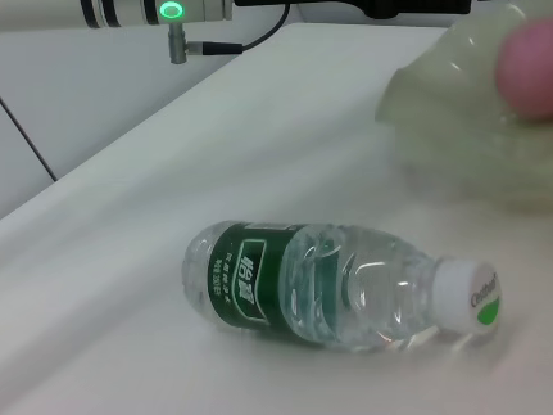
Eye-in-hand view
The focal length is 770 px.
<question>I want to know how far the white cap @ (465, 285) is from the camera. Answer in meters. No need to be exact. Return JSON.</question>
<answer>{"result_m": 0.34}</answer>
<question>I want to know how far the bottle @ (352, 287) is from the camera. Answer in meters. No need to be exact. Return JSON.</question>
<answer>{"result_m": 0.37}</answer>
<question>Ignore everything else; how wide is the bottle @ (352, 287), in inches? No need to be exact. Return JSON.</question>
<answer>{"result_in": 2}</answer>
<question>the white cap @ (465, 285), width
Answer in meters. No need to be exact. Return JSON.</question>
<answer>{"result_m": 0.03}</answer>
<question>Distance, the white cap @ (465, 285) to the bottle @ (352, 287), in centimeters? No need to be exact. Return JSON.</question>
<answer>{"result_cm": 5}</answer>
